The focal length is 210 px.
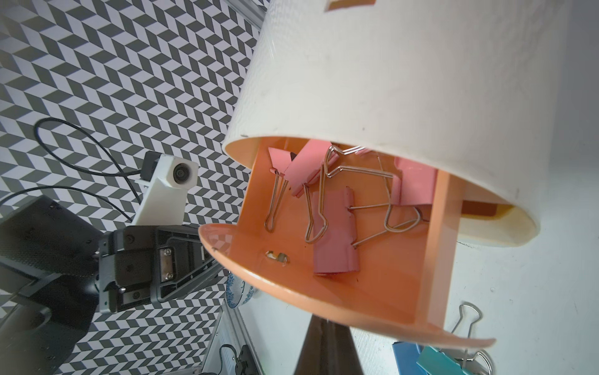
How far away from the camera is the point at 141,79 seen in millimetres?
450

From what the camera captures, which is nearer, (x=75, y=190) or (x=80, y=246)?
(x=80, y=246)

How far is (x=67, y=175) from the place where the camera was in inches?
17.16

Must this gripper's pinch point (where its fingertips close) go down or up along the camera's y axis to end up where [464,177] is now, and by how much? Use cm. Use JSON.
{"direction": "up", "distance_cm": 5.6}

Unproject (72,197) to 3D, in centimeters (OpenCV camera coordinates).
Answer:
(-50.7, 0.8, 45.0)

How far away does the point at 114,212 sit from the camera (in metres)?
0.49

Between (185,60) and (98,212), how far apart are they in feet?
1.25

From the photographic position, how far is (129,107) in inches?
17.86

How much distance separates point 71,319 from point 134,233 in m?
0.12

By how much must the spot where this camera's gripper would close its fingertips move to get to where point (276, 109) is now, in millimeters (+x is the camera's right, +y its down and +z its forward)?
(-20, -87, 3)

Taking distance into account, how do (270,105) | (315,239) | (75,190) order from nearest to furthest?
(270,105)
(315,239)
(75,190)

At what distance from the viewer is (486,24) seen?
0.07 m

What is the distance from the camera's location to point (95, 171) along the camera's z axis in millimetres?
456

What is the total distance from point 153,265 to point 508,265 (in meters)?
0.33

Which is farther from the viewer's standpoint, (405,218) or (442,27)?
(405,218)

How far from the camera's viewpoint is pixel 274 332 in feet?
1.39

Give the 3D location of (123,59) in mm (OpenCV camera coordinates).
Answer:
(-379, -256, 428)

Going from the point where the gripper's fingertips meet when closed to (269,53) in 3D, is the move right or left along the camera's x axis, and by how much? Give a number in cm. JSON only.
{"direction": "left", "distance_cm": 2.6}

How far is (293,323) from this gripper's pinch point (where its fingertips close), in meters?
0.35

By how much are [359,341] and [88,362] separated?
2.352 feet

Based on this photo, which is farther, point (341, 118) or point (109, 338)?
point (109, 338)

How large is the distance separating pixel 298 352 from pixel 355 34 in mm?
428

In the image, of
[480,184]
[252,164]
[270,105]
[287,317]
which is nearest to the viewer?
[480,184]

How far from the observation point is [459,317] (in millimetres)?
222

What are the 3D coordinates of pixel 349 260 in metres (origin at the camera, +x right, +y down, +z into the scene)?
(0.025, 0.037, 0.125)

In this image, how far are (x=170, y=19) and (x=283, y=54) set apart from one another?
1.728 ft

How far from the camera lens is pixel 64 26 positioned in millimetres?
378
